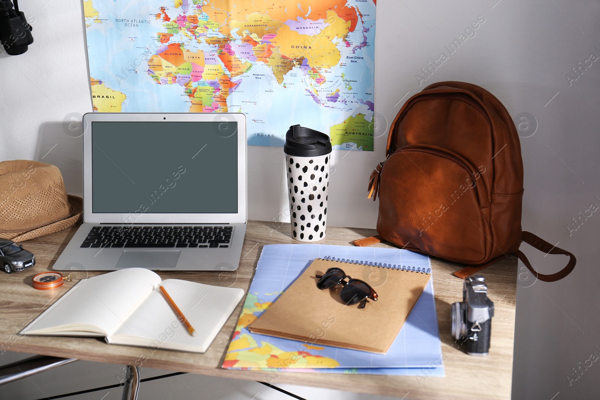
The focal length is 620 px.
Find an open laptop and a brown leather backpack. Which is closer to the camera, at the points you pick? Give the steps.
Open laptop: pixel (161, 194), depth ≈ 120.7 cm
Brown leather backpack: pixel (455, 180), depth ≈ 102.5 cm
Comparison: 102.5 < 120.7
Closer: brown leather backpack
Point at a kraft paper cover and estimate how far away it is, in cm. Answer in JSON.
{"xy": [340, 318], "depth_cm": 91.5}
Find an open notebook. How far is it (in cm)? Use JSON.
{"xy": [139, 311], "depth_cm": 94.5}
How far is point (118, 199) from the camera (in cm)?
121.6
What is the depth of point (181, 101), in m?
1.30
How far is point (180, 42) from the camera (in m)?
1.26
